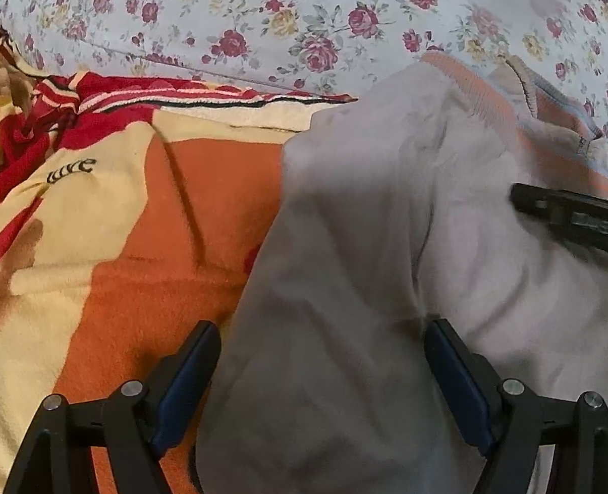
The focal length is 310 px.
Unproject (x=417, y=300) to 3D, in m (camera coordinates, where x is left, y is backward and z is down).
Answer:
(-0.045, -0.116, 0.022)

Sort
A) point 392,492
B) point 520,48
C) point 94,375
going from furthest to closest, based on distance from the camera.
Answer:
1. point 520,48
2. point 94,375
3. point 392,492

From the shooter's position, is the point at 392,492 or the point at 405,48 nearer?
the point at 392,492

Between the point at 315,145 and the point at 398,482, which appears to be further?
the point at 315,145

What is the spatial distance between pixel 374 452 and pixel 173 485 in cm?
7.8

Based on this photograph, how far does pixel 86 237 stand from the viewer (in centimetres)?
14.3

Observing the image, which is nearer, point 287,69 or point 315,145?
point 315,145

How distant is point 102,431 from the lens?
5.7 cm

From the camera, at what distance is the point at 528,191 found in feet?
0.431

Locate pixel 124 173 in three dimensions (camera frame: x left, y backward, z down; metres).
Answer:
(0.115, -0.172, -0.046)

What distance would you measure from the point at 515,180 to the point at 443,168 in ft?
0.180

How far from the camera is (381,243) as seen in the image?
120mm

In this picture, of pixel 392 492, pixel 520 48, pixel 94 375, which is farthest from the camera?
pixel 520 48

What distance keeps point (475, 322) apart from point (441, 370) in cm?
3.4

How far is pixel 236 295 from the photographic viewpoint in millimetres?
138

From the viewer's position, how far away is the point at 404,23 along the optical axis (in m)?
0.197

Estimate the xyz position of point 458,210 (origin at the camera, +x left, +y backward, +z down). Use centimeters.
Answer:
(-7.2, -13.3, -1.7)

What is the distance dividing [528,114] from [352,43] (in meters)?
0.163

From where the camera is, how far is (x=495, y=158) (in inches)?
5.98

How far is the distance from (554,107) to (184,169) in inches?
12.41

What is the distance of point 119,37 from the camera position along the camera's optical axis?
0.687ft

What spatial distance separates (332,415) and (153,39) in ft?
1.020

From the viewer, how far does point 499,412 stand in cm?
6.0
